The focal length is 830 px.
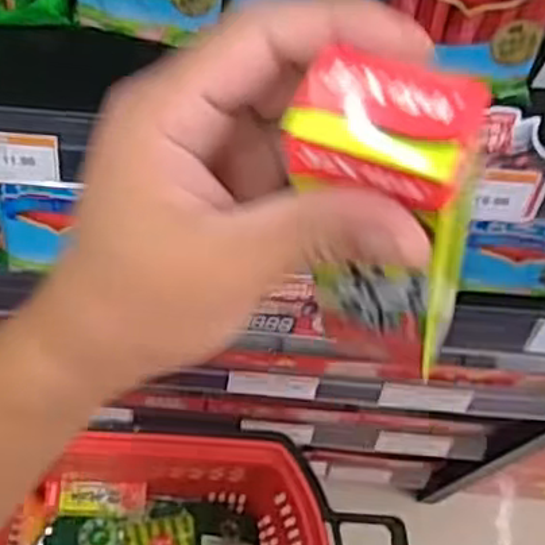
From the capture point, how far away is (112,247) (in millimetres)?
232

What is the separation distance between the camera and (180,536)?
1.172 meters

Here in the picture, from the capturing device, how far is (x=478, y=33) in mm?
494

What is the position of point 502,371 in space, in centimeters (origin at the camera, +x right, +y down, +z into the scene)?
(23.7, 10.3, 92.3)

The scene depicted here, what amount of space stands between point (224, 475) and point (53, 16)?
2.557 ft

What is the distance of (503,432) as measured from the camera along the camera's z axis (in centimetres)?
114.4

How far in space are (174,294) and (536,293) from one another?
0.553 metres

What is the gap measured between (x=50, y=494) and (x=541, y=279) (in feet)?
2.491

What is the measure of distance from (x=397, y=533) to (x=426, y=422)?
0.141 meters

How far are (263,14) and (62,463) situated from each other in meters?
1.043

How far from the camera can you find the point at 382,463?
1.339 m

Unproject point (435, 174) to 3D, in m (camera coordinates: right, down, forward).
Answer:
(0.037, -0.023, 0.203)

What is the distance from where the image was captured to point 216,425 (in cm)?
110.6

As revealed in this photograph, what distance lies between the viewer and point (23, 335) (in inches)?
10.07

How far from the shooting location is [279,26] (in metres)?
0.212

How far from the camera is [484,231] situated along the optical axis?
684 millimetres

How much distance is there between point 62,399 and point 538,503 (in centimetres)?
131.5

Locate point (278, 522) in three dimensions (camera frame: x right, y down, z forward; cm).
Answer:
(0.4, 34.4, 117.1)
